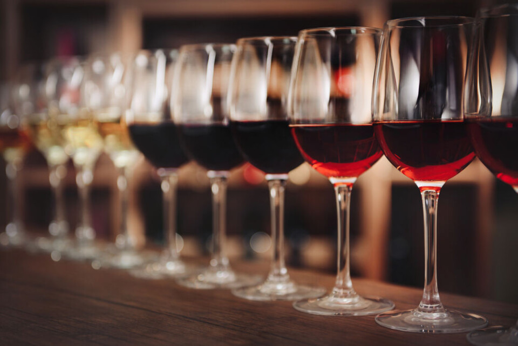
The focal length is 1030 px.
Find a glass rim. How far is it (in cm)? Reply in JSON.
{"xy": [432, 18], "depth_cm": 69.8}
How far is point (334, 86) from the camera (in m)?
0.763
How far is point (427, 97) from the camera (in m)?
0.694
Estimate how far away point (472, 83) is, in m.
0.661
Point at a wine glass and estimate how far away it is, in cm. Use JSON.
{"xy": [424, 137], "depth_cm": 70.2}
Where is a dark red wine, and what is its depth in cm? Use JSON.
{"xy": [426, 148], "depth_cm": 70.5}
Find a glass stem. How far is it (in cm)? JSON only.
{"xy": [430, 253], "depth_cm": 70.4}
